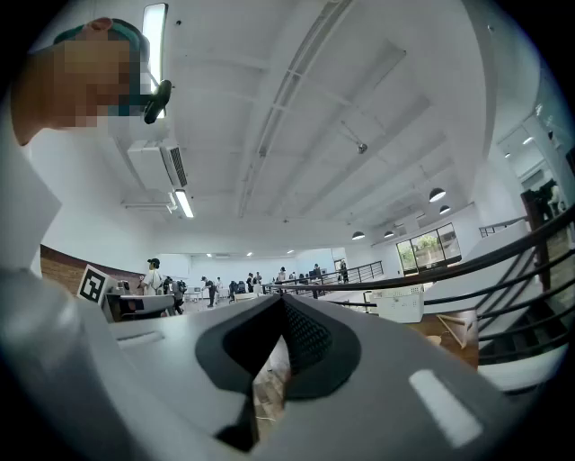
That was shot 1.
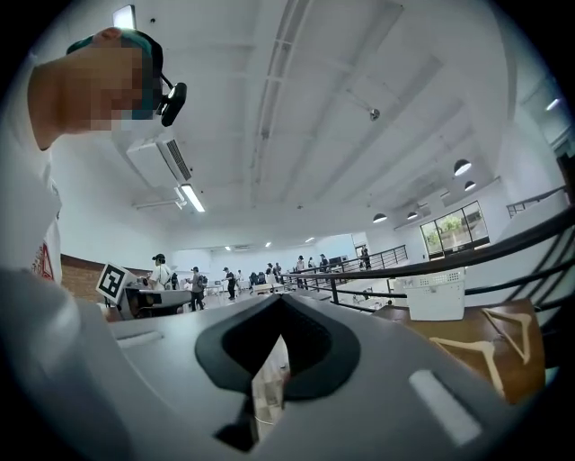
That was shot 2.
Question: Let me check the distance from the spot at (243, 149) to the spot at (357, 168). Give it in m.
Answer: 3.38

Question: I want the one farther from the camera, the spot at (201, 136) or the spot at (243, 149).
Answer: spot at (243, 149)

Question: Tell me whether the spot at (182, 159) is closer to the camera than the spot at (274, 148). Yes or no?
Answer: yes

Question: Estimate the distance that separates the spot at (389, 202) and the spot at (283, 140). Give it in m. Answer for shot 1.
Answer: 5.12

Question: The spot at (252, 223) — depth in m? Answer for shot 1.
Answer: 4.99

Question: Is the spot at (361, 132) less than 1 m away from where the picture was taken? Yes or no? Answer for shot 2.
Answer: no

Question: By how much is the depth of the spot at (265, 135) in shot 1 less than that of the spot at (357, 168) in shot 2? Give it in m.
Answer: 1.69

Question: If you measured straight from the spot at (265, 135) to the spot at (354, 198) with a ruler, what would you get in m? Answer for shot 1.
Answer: 4.19

